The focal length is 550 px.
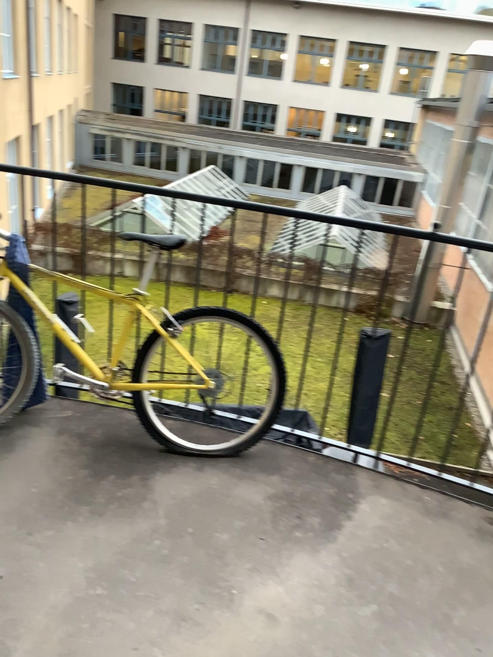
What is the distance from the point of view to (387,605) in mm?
1691

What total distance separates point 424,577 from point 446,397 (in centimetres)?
68

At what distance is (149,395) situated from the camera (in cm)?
225

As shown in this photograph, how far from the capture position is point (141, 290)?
2230mm

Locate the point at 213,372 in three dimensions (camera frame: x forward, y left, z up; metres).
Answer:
(2.27, 0.13, -0.21)

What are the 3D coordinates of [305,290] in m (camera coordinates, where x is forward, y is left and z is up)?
(2.20, -0.24, 0.13)

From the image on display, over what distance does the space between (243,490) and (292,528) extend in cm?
25

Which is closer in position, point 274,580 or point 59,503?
point 274,580

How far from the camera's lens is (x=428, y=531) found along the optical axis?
6.59 feet

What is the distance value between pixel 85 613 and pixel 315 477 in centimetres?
102

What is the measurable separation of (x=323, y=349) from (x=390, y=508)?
2.20ft

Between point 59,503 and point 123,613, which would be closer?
point 123,613

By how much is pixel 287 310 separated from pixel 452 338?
2.13 ft

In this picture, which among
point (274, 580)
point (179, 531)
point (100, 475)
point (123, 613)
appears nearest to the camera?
point (123, 613)

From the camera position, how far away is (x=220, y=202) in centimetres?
216

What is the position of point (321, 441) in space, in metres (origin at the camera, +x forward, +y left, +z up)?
(2.36, -0.33, -0.52)

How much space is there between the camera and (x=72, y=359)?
244 centimetres

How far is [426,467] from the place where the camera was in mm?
2264

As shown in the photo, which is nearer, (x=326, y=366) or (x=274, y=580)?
(x=274, y=580)

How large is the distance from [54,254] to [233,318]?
81 cm

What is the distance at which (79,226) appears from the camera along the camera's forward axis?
2.31 meters

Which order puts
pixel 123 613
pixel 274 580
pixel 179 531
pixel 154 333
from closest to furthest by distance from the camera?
pixel 123 613, pixel 274 580, pixel 179 531, pixel 154 333

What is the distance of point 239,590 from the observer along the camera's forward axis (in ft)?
5.50
